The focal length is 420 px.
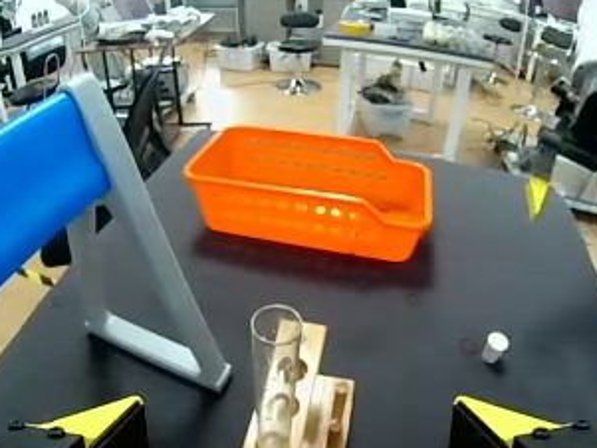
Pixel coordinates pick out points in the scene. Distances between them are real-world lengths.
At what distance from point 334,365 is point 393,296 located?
0.376 feet

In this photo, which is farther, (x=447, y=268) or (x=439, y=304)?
(x=447, y=268)

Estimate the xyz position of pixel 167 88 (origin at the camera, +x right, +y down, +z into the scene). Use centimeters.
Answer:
(-88.3, -93.3, 266.8)

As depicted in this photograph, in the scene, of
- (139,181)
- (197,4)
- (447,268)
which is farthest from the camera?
(197,4)

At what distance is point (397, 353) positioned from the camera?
39.0cm

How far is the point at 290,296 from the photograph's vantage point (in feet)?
1.47

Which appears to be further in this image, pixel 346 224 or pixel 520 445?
pixel 346 224

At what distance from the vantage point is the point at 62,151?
206mm

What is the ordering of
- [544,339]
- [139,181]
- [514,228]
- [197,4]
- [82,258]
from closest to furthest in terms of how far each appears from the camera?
[139,181], [82,258], [544,339], [514,228], [197,4]

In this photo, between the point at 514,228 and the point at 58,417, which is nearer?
the point at 58,417

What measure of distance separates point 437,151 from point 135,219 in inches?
96.76

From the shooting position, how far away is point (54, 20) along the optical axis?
272.6 centimetres

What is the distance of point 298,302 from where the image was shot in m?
0.44

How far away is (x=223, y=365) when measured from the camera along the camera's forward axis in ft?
1.13

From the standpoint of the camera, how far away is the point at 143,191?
257 millimetres

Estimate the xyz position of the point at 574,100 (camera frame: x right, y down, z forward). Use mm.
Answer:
(299, -140, 374)

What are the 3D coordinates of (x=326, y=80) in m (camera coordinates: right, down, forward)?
(0.239, -1.239, 3.474)

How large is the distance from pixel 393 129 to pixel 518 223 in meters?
2.02

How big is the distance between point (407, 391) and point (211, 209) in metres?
0.31

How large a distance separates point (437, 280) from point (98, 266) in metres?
0.36

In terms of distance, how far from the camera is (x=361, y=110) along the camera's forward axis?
97.26 inches

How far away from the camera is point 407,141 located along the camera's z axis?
2.56 m

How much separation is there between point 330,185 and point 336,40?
1181 mm
